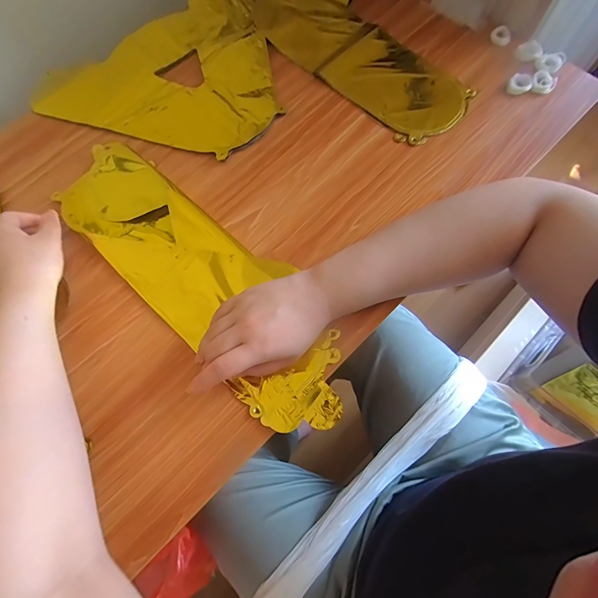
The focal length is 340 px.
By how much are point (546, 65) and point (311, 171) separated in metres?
0.336

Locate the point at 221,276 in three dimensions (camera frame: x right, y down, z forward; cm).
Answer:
(-8.8, -2.6, 38.5)

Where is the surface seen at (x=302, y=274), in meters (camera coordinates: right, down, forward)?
(0.003, -0.025, 0.337)

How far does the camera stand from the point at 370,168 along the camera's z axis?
429 mm

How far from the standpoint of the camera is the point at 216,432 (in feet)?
1.109

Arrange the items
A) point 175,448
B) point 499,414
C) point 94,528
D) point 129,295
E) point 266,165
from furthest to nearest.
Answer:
point 499,414 → point 266,165 → point 129,295 → point 175,448 → point 94,528

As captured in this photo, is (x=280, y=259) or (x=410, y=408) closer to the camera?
(x=280, y=259)

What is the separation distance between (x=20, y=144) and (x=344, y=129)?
0.441m

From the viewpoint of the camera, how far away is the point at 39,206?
0.421 meters

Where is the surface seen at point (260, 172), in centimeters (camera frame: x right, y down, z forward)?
(-5.0, -16.3, 43.2)

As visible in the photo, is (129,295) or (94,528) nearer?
(94,528)

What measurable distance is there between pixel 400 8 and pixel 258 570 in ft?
2.837

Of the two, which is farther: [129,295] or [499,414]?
[499,414]

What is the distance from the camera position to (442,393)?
50.8 centimetres

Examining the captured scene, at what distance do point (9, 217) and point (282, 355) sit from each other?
0.330 metres

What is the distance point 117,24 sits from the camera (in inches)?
26.86

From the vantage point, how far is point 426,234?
0.326 metres

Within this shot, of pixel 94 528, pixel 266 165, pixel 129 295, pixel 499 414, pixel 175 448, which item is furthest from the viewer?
pixel 499 414

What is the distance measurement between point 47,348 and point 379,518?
45.8cm

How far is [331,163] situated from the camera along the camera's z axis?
0.433 meters

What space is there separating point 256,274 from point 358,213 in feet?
0.477

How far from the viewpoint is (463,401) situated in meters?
0.511

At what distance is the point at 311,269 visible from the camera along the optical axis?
0.339m
